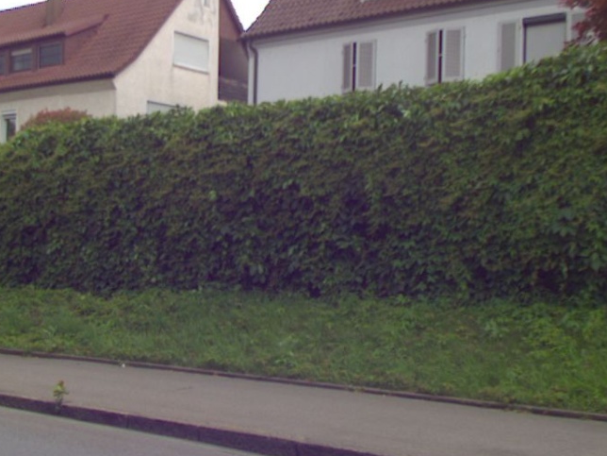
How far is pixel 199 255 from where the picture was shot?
1460 cm

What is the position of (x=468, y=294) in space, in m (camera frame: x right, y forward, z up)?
(1.97, 11.73, -0.77)

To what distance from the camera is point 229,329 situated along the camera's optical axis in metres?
12.5

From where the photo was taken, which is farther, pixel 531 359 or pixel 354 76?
pixel 354 76

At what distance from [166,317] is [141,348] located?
1174mm

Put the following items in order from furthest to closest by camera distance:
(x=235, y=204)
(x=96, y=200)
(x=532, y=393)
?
(x=96, y=200), (x=235, y=204), (x=532, y=393)

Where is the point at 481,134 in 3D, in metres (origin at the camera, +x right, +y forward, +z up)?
(2.13, 11.84, 1.10)

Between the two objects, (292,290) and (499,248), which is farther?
(292,290)

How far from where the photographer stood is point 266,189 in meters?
13.7

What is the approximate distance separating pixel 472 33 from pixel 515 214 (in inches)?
533

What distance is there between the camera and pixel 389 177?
41.2 feet

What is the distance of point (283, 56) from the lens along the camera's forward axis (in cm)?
2737

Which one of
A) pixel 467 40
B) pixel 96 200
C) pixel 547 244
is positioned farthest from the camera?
pixel 467 40

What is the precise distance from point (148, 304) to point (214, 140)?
264cm

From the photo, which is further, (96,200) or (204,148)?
(96,200)

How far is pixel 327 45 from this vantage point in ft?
87.0

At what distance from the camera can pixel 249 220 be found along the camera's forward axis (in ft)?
45.1

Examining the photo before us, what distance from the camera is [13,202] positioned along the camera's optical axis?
17241 millimetres

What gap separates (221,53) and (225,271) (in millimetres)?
24624

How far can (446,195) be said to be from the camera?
39.8 feet

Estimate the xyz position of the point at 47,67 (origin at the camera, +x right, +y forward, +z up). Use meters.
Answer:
(-10.49, 37.54, 6.38)

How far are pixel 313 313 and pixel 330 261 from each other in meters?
1.02

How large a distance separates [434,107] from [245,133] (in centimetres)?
312
